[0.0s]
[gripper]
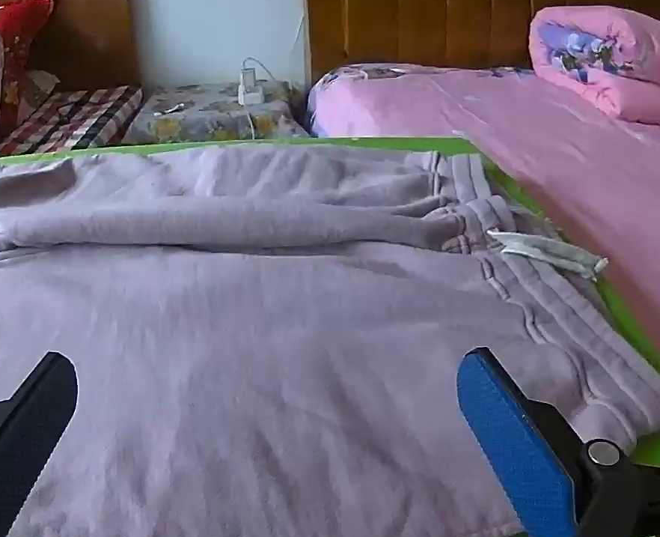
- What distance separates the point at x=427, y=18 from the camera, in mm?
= 1334
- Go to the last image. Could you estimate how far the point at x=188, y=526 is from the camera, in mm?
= 171
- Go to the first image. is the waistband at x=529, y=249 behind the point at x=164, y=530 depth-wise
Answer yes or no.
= yes
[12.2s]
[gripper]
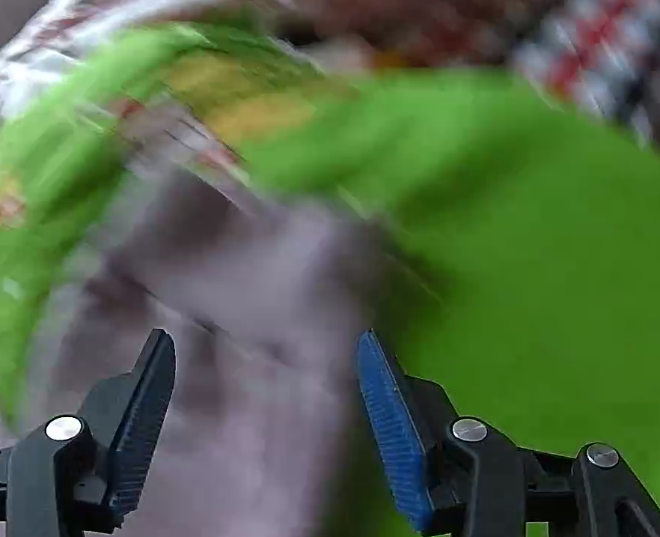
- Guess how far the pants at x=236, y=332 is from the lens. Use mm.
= 180
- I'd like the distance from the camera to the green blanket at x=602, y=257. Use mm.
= 162
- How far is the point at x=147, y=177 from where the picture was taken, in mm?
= 237
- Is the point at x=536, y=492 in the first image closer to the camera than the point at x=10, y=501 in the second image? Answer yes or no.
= no
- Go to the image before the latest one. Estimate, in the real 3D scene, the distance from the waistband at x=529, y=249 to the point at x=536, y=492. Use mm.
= 279
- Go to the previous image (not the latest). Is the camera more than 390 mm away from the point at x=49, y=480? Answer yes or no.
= no
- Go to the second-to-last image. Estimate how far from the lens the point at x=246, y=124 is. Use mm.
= 1225
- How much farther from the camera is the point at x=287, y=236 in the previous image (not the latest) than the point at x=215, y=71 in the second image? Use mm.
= 69
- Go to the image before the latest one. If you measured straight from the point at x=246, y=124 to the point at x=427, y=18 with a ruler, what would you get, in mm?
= 707
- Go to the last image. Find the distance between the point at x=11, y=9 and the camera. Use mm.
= 1223
